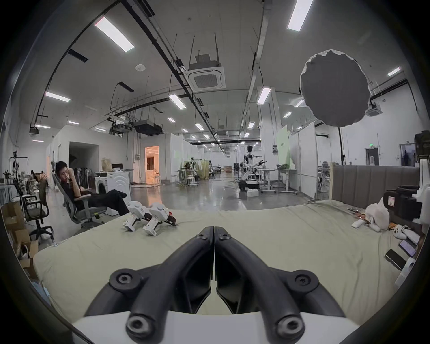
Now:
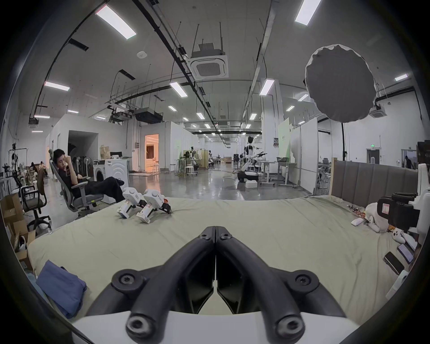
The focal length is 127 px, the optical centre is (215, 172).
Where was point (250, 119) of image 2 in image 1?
[249, 127]
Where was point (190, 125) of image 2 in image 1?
[189, 136]
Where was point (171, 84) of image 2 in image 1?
[170, 96]
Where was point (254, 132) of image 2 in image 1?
[253, 141]
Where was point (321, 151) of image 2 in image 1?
[320, 155]
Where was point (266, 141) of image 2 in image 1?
[265, 149]
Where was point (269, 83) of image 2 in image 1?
[266, 91]
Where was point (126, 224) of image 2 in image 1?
[132, 237]
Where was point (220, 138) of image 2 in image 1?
[219, 148]
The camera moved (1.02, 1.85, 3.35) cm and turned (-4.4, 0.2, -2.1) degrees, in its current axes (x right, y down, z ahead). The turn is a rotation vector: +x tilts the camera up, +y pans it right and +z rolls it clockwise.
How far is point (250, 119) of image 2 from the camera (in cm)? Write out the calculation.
Match in image 1: (249, 127)
Lens distortion: too large to triangulate
Depth by eye ≈ 684.7 cm
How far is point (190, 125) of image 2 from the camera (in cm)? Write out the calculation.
Match in image 1: (189, 136)
Lens distortion: small
With the camera's turn undone = (189, 136) rotated by (4.4, -0.2, 2.1) degrees = (189, 124)
Shift in x = 189 − 190 = -1 px, too small to triangulate
Depth by eye ≈ 782.9 cm
